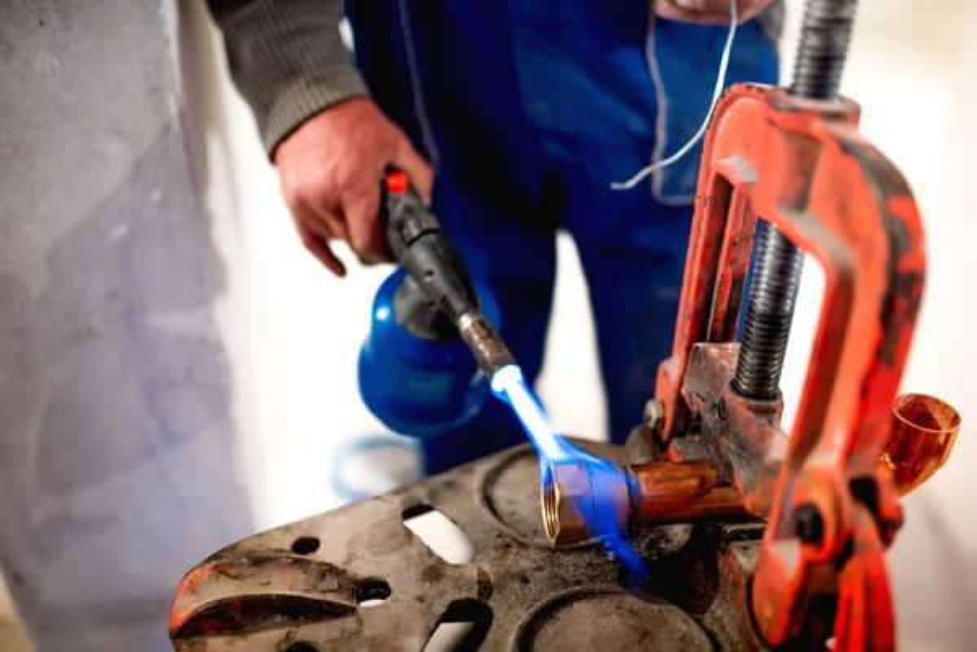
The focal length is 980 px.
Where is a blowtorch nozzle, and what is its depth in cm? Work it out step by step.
Pixel: (438, 271)
Endpoints: (386, 178), (499, 369)
Apparent size = √((499 − 386)² + (369 − 178)²) = 222 px
Actual size ≈ 16.4 cm
Depth = focal length × actual size / apparent size = 980 × 16.4 / 222 = 72.4 cm
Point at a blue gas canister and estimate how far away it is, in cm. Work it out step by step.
Pixel: (419, 362)
Endpoints: (398, 269), (435, 434)
Apparent size = √((435 − 398)² + (434 − 269)²) = 169 px
Actual size ≈ 14.2 cm
Depth = focal length × actual size / apparent size = 980 × 14.2 / 169 = 82.3 cm
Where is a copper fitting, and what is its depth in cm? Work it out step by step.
Pixel: (629, 497)
Endpoints: (543, 502), (736, 491)
Apparent size = √((736 − 543)² + (502 − 491)²) = 193 px
Actual size ≈ 11.2 cm
Depth = focal length × actual size / apparent size = 980 × 11.2 / 193 = 56.9 cm
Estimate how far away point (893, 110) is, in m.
1.054
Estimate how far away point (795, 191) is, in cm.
48.9
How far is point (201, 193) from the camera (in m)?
0.967
